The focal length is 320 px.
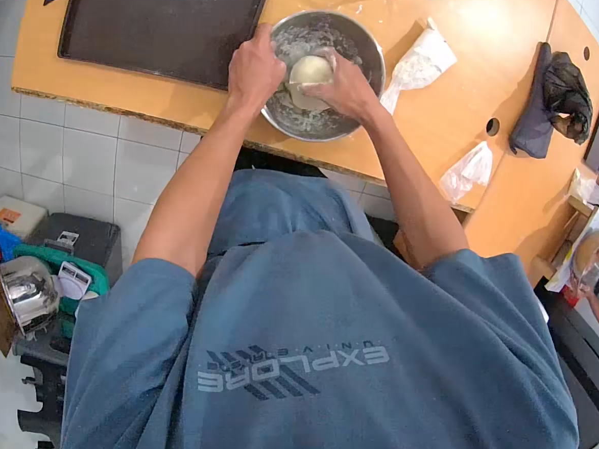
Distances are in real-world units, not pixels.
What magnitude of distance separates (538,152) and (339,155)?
577mm

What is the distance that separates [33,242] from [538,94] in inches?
74.75

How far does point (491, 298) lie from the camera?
10.91 inches

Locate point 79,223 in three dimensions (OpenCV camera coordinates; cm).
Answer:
(-110.7, 2.0, 130.4)

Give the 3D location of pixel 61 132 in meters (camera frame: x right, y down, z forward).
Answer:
(-1.095, -0.390, 1.084)

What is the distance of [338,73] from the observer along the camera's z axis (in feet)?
1.372

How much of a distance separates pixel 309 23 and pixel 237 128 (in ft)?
0.772

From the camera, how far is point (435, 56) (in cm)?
49.8

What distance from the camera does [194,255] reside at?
12.29 inches

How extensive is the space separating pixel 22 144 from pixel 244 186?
1.416 metres

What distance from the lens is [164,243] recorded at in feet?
0.952

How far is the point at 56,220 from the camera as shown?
123.6 cm

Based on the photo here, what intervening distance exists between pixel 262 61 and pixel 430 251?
35.1 cm

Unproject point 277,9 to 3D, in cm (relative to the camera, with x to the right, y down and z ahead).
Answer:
(-3.9, -37.6, 45.7)

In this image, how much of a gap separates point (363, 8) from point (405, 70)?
143mm

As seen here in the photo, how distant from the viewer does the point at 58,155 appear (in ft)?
3.678

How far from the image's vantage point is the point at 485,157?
2.152 ft

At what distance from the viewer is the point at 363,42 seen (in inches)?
18.23
